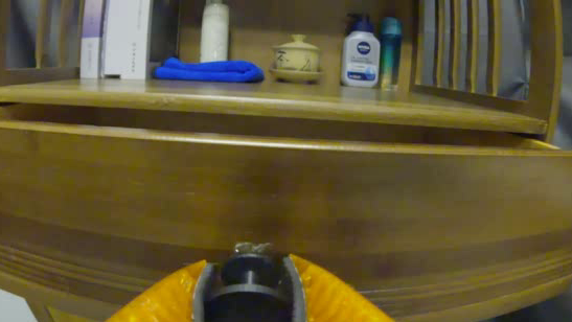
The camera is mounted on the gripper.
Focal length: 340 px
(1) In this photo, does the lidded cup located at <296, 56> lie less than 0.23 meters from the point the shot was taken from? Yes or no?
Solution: No.
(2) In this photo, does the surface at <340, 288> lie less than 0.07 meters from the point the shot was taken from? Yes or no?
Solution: No.
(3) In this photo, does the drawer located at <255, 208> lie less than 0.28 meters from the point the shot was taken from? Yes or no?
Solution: Yes.
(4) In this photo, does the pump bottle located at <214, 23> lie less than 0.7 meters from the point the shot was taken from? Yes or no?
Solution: Yes.
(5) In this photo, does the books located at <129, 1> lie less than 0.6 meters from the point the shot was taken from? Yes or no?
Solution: Yes.
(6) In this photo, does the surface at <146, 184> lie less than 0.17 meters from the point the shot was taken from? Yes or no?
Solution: Yes.
